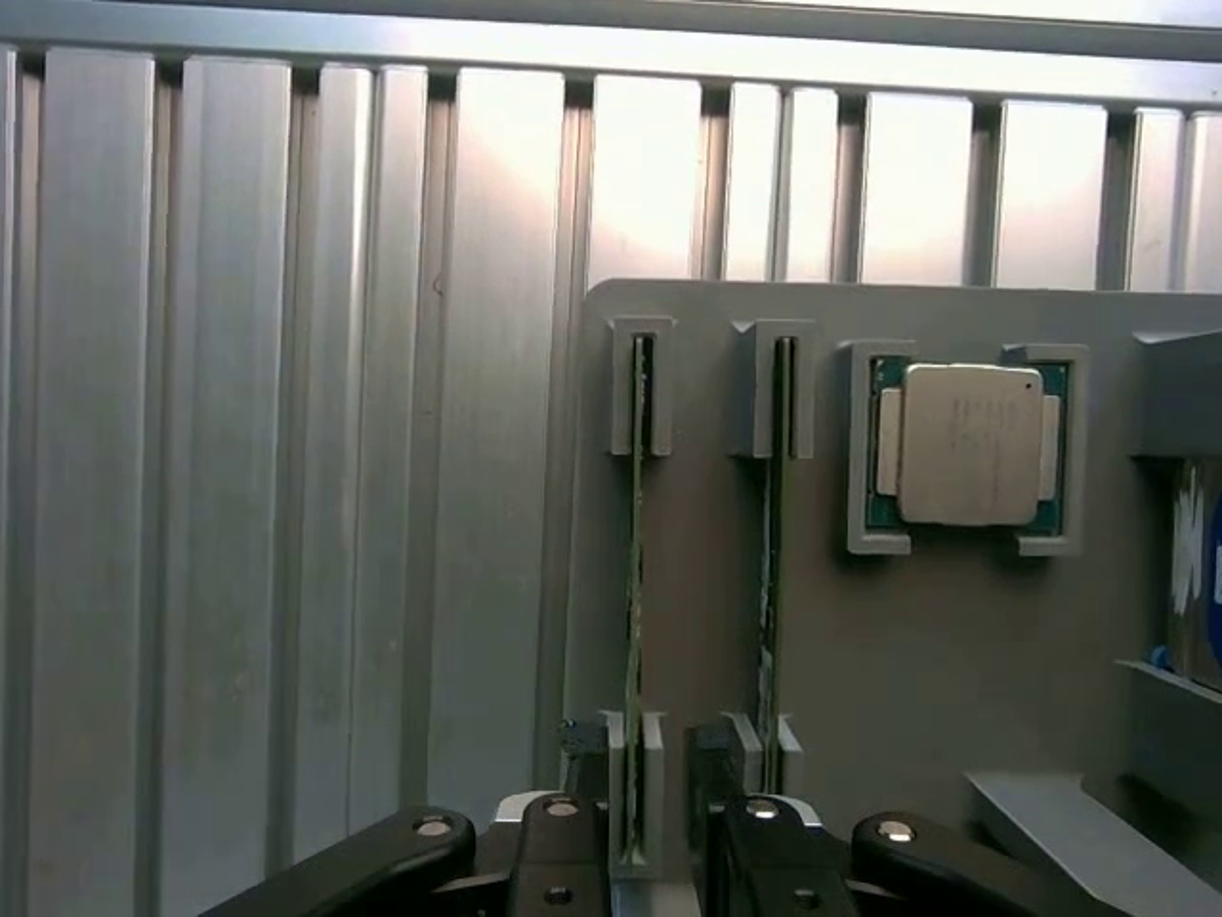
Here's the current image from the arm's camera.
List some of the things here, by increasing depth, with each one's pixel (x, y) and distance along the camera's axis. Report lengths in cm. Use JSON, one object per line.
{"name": "green RAM stick", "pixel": [779, 463], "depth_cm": 19.0}
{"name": "silver and blue part", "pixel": [1194, 597], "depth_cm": 20.1}

